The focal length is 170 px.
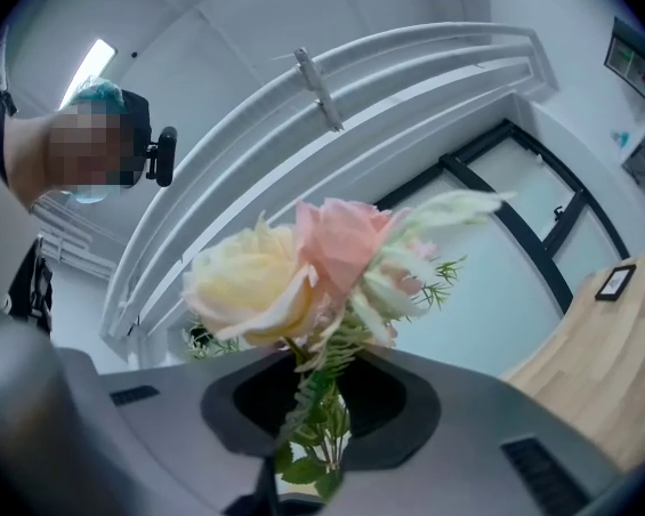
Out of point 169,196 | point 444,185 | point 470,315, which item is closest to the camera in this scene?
point 169,196

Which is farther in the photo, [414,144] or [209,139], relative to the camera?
[414,144]

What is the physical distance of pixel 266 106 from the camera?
0.560m

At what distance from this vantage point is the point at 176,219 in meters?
0.789

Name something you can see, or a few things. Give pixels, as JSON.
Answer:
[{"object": "vase", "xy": [314, 454]}]

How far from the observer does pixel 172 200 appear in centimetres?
66.7

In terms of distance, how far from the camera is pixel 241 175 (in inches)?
30.17

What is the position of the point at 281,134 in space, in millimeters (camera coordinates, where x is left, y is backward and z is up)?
(194, -697, 584)

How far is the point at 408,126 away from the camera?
2.842 feet

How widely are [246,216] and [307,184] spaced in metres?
0.430

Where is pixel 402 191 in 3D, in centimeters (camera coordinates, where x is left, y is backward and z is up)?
(-53.9, -105.8, 45.2)

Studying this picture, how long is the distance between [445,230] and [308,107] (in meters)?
1.016

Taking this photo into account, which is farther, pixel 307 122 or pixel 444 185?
pixel 444 185

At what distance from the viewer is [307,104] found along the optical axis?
26.00 inches

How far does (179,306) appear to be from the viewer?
1.182 m

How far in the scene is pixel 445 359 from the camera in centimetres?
71.8

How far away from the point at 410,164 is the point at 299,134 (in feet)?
2.226

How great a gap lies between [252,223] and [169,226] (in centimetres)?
51.0
